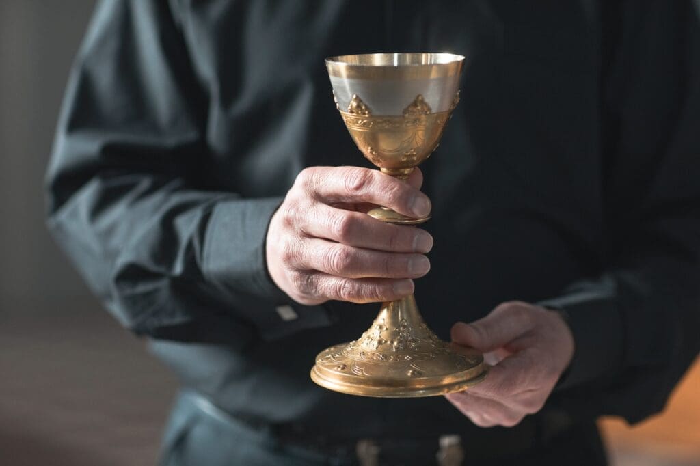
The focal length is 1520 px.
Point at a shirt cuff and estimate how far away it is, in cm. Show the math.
Position in the image: (251, 268)
Edges: (217, 203), (288, 334)
Apparent span = sqrt((288 - 217)^2 + (334 - 203)^2) = 149 px
True span: about 10.2 cm
Depth = focal length * true span / apparent span = 1520 * 10.2 / 149 = 104.1 cm
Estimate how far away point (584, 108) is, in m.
1.156
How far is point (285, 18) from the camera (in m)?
1.129
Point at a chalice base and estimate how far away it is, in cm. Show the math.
Position in the image: (398, 359)
Edges: (316, 360), (483, 357)
Apparent span = sqrt((483 - 316)^2 + (360 - 357)^2) = 167 px
True span: about 10.0 cm
Depth = focal length * true span / apparent span = 1520 * 10.0 / 167 = 91.0 cm
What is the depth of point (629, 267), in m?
1.175
